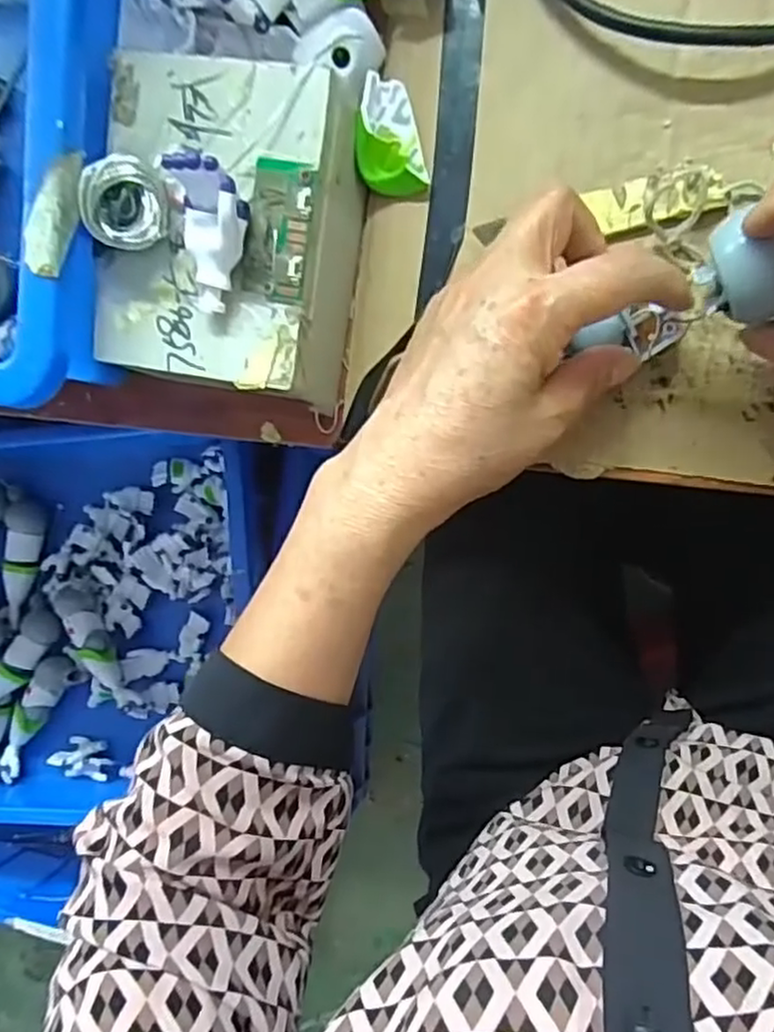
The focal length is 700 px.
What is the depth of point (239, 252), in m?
0.269
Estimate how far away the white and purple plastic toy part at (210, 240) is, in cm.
26.7
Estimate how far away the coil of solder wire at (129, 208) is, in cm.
27.5
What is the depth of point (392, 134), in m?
0.287
